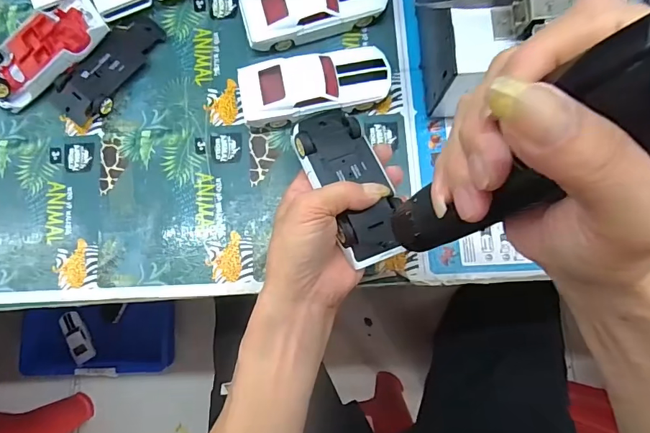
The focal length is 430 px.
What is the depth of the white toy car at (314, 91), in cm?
37.6
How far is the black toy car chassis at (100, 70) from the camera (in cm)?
40.3
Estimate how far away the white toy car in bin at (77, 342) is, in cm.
107.4
